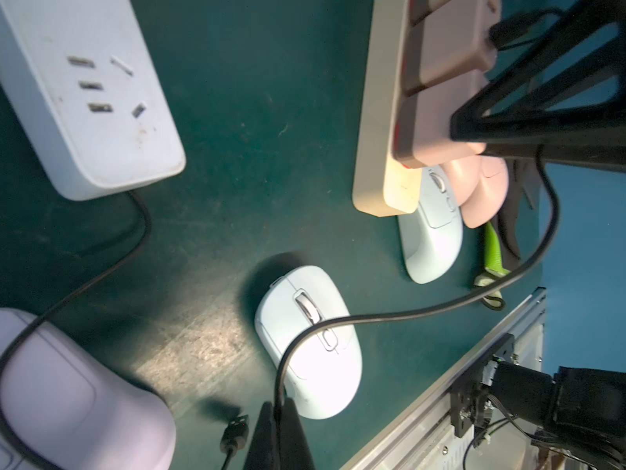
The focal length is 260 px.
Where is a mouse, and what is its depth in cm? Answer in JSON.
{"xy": [429, 227], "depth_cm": 21.9}
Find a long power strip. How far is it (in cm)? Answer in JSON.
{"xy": [67, 53], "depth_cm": 8.2}
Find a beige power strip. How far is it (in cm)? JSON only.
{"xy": [385, 185], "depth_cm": 18.4}
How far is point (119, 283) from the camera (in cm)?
12.2
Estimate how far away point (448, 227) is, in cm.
22.3
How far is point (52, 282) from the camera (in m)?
0.108
